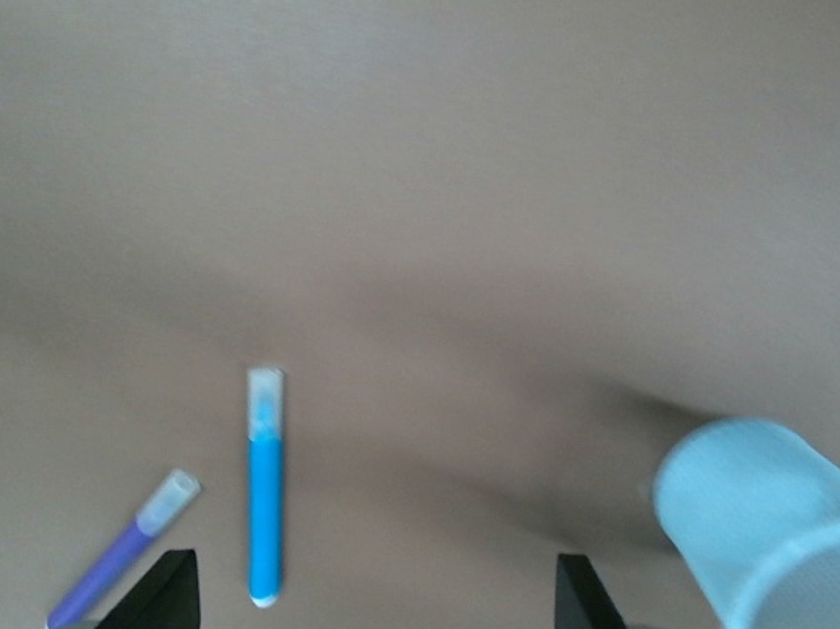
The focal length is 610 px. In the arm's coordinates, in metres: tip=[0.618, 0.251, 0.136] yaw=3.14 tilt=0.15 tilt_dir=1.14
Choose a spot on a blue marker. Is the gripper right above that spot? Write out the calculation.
Blue marker: at (264, 488)
Where the gripper would land: (417, 397)
Error right in the image ~ -0.078 m
Error up in the image ~ -0.047 m
Image right, in the arm's axes = (cos(yaw), sin(yaw)) = (cos(3.14), sin(3.14)) = (-1.000, 0.002)
Image up, in the arm's axes = (-sin(yaw), cos(yaw)) = (-0.002, -1.000)
Move = error right * image right + error up * image up = -0.078 * (-1.000, 0.002) + (-0.047) * (-0.002, -1.000) = (0.078, 0.047) m
New position = tip + move = (0.618, 0.251) + (0.078, 0.047) = (0.696, 0.298) m
Distance to move = sqrt(0.078**2 + 0.047**2) = 0.091 m
Lined up (within 0.02 m)? 0.091 >= 0.02, so no
